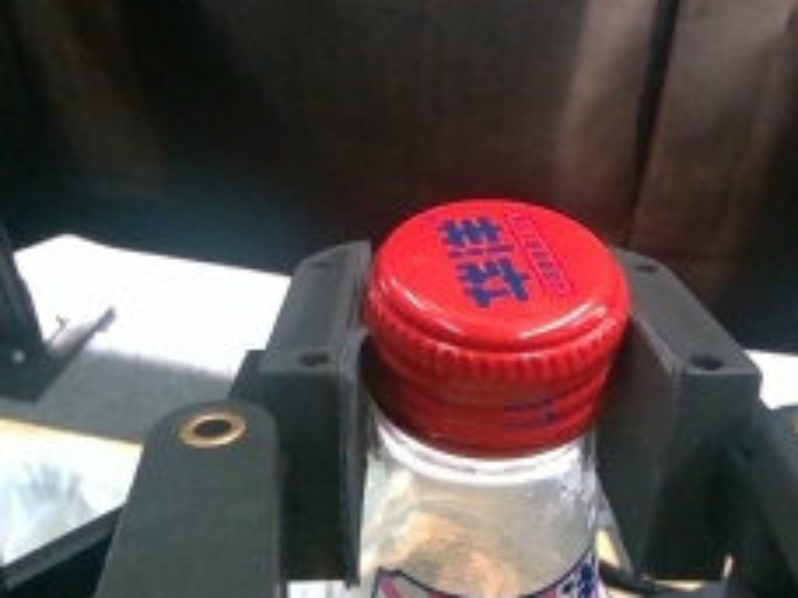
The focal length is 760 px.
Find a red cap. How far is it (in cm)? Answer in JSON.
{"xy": [495, 299], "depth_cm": 8.7}
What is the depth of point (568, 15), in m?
1.065
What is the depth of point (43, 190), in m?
1.438
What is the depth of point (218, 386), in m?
1.403
